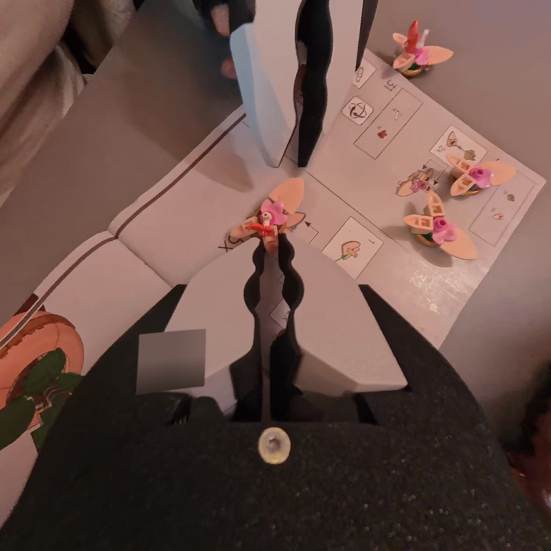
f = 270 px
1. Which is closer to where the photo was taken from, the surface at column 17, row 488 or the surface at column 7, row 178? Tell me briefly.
Should be the surface at column 17, row 488.
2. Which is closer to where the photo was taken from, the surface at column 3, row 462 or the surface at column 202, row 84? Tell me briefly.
Should be the surface at column 3, row 462.
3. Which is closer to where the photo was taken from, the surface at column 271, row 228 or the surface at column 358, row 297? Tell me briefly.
Should be the surface at column 358, row 297.
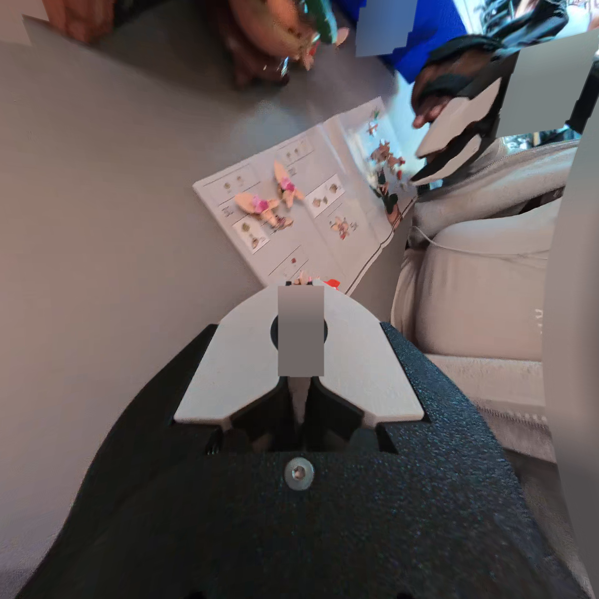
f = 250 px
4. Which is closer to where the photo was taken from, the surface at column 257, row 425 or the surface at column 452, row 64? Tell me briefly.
Should be the surface at column 257, row 425.
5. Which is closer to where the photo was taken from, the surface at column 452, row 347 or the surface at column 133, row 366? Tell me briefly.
Should be the surface at column 133, row 366.
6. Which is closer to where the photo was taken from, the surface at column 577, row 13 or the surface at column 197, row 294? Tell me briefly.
Should be the surface at column 197, row 294.
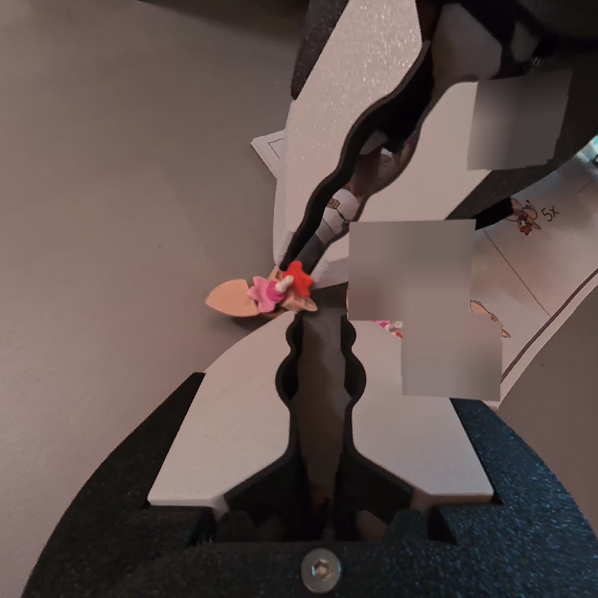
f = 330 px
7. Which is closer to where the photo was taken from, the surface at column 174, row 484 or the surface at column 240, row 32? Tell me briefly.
Should be the surface at column 174, row 484.
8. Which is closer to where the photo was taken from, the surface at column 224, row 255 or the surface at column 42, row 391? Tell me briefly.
Should be the surface at column 42, row 391.
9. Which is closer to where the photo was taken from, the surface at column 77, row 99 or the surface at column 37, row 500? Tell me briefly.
Should be the surface at column 37, row 500.
